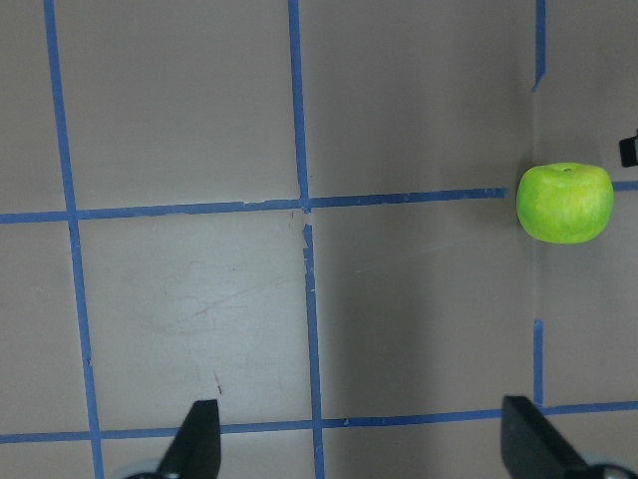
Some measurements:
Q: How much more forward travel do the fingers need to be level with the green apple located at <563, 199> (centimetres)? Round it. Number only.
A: 25
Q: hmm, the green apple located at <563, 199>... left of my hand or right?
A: right
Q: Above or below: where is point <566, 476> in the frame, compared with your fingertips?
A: below
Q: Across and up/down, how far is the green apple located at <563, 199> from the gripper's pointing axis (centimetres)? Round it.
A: right by 20; up by 7
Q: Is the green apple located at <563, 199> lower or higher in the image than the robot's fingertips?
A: higher
